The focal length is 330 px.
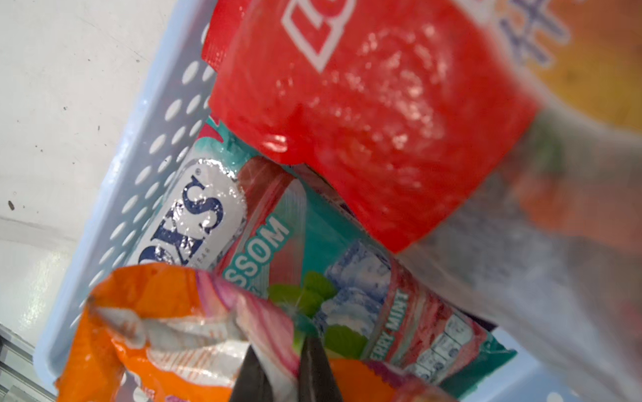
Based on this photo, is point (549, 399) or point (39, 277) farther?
point (39, 277)

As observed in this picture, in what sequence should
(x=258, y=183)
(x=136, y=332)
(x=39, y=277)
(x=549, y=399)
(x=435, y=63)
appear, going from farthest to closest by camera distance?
(x=39, y=277) → (x=549, y=399) → (x=258, y=183) → (x=136, y=332) → (x=435, y=63)

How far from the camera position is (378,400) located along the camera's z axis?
0.089 m

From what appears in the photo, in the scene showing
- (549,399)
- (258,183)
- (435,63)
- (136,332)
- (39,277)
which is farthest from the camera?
(39,277)

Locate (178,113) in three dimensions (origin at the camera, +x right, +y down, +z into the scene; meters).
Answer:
(-0.055, -0.032, 0.121)

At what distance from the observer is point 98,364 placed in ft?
0.294

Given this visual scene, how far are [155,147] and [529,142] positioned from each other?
115 millimetres

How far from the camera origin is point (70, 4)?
0.162 m

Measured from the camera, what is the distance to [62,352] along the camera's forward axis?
6.19 inches

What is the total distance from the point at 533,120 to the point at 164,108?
104 millimetres

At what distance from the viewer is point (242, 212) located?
0.440ft

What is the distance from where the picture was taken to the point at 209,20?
9.5 cm

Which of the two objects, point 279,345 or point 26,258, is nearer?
point 279,345

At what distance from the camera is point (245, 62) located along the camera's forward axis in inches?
2.54

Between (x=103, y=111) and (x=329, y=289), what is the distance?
0.165m

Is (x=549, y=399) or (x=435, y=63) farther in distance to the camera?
(x=549, y=399)

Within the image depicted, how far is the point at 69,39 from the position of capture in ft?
0.555

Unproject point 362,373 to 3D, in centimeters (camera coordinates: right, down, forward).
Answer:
(1.0, 4.2, 9.4)

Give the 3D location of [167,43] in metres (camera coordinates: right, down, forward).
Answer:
(-0.047, -0.045, 0.093)

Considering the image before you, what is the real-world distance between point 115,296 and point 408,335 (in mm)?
109

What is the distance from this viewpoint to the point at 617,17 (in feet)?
0.158

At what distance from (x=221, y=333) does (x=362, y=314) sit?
0.068 meters

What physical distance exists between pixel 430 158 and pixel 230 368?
0.071 meters
